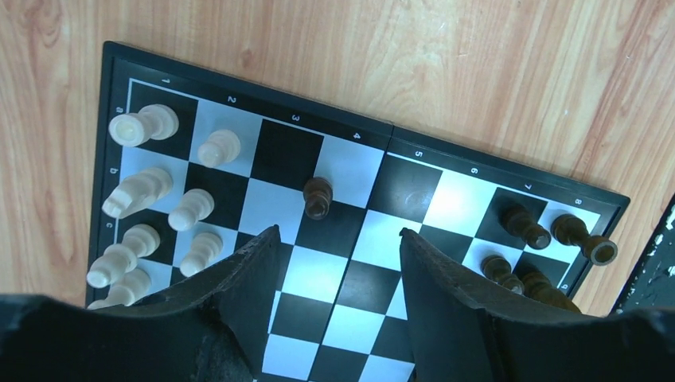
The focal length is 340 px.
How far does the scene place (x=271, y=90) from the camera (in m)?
0.17

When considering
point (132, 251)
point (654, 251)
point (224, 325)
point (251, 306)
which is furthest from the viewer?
point (654, 251)

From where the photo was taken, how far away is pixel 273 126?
6.72 inches

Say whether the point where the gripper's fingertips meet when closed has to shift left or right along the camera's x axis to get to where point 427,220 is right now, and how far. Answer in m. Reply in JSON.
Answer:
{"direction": "right", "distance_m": 0.047}

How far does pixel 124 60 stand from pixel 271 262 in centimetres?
12.1

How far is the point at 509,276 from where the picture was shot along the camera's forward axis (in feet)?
0.60

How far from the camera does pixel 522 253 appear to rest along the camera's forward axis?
0.20 m

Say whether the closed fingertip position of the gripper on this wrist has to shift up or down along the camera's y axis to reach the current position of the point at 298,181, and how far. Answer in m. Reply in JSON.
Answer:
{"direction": "up", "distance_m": 0.024}

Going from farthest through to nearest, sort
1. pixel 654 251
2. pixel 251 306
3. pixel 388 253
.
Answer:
pixel 654 251
pixel 388 253
pixel 251 306

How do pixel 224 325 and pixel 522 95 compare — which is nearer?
pixel 224 325

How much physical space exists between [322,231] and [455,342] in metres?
0.12

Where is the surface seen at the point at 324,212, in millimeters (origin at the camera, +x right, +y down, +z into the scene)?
(-9, 9, 160)

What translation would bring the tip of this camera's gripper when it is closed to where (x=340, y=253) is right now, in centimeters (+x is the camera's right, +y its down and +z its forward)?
(-0.1, 1.6, 4.5)

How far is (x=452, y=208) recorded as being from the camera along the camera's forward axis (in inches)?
7.41

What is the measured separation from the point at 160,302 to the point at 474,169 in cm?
15.8

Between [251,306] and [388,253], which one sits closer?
[251,306]

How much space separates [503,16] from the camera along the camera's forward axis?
0.17 metres

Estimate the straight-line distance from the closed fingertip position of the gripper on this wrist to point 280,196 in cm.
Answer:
4.9

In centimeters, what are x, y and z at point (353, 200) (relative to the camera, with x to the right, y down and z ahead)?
(0.5, 0.3, 18.5)

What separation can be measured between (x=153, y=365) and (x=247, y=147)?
13.3 cm

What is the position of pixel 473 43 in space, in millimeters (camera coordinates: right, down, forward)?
(67, -78, 176)

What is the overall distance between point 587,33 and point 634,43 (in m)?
0.03

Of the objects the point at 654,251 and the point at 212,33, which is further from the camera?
the point at 654,251

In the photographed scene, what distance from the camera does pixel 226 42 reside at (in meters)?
0.17

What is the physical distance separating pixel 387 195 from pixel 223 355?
0.13 meters

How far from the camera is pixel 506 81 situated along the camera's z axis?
18.3 centimetres

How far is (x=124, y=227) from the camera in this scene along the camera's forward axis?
0.607ft
